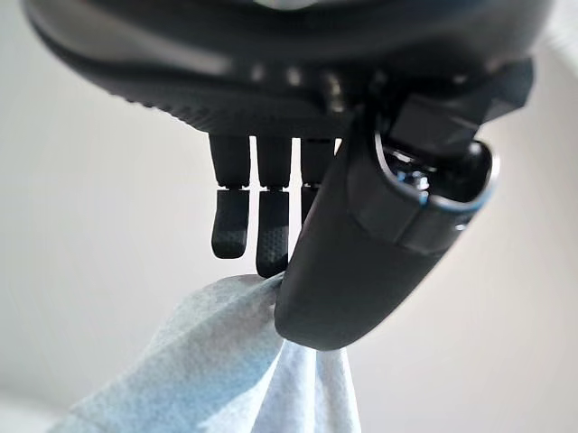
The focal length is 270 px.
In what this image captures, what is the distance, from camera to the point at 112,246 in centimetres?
46.6

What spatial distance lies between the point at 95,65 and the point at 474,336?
0.707 metres

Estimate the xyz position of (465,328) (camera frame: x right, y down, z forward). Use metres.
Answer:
(0.341, 0.212, 0.572)

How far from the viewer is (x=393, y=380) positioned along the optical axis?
0.535 metres

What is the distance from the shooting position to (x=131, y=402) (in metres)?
0.101

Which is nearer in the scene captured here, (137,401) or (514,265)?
(137,401)

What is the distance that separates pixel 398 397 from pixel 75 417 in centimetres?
57.3

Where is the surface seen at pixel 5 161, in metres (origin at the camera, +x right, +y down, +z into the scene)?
(-0.494, -0.109, 0.448)

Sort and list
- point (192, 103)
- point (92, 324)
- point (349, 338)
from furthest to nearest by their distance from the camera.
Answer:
point (92, 324) > point (349, 338) > point (192, 103)

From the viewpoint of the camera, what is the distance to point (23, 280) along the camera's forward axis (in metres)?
0.436

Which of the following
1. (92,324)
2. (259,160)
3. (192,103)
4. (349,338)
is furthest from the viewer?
(92,324)

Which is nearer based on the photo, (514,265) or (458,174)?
(458,174)

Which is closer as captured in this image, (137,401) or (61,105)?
(137,401)

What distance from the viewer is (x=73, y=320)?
443 millimetres

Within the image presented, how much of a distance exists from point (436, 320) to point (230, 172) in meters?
0.575

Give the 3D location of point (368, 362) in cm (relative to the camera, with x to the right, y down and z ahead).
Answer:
(12.9, 26.1, 52.9)

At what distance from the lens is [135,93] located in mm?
58

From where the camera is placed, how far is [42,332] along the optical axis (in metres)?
0.433

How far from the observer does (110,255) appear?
1.520 feet

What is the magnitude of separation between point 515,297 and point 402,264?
70.7 cm

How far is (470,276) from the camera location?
0.588 meters

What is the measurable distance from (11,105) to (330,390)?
2.193 ft

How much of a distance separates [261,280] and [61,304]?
0.499 m
